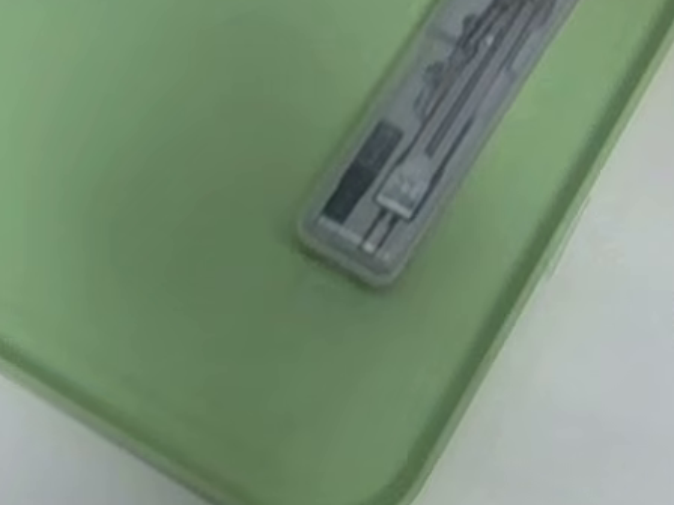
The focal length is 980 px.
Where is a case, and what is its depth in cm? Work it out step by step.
Location: (450, 99)
Endpoints: (395, 66), (493, 130)
Span in the image = √((493 - 395)² + (130 - 66)²) = 117 px
Physical span ≈ 3.7 cm
Depth = focal length × physical span / span in the image = 980 × 3.7 / 117 = 31.0 cm
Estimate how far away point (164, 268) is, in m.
0.318
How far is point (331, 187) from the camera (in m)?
0.305
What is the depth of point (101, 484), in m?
0.310
